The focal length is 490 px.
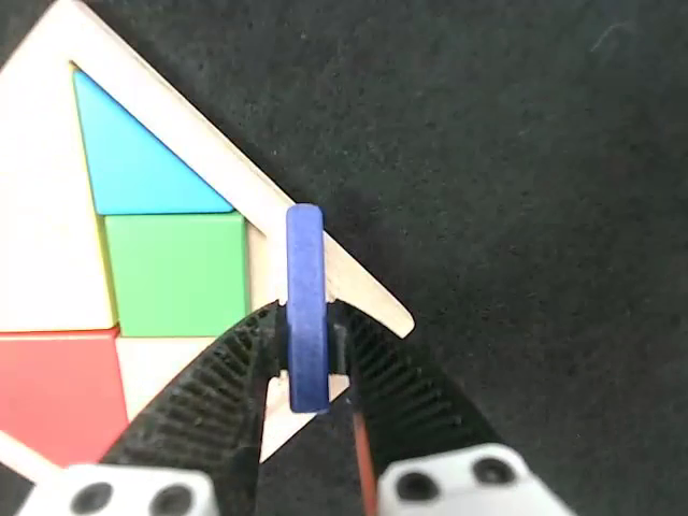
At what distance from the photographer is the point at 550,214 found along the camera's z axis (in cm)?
14.8

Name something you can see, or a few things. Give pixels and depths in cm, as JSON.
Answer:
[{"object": "tray", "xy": [363, 288], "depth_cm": 14.9}]

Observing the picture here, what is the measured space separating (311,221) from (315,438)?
84mm

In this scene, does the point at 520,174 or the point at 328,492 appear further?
the point at 328,492

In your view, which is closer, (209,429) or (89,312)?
(209,429)

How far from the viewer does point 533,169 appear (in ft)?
0.468

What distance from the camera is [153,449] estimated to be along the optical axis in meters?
0.083

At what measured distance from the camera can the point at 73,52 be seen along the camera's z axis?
121mm

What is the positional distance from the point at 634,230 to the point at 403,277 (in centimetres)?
7.4

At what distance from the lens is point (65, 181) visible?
5.15 inches

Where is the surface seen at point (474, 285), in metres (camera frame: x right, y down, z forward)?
(0.043, 0.011, 0.152)

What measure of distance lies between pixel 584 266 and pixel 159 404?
5.09 inches

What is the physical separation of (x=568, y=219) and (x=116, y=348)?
0.141 m

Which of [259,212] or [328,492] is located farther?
[328,492]

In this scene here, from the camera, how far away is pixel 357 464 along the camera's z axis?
0.562 feet

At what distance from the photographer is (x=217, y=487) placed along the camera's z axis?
76 millimetres

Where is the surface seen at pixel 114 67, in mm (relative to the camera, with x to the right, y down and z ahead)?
(-56, -46, 123)

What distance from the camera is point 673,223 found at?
0.502 ft
